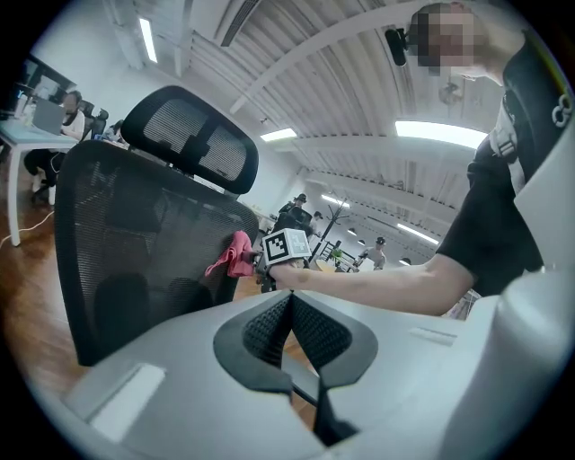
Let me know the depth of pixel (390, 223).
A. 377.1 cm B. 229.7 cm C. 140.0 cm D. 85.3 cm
A
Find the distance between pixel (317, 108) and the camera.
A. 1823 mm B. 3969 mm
A
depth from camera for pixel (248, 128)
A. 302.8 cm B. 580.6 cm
A
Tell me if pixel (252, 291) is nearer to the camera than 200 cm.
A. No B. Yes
B
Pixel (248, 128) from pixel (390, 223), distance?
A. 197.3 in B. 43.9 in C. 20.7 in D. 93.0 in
A
